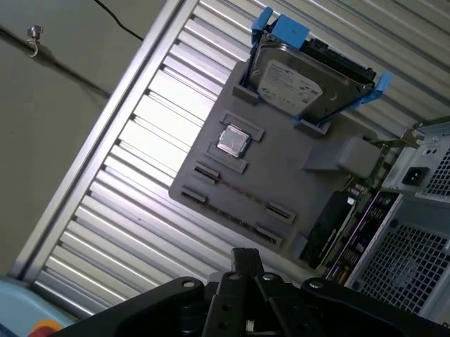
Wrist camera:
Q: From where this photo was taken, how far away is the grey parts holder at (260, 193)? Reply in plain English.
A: 14.5 inches or so.
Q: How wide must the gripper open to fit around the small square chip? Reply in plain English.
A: About 1.4 inches across.
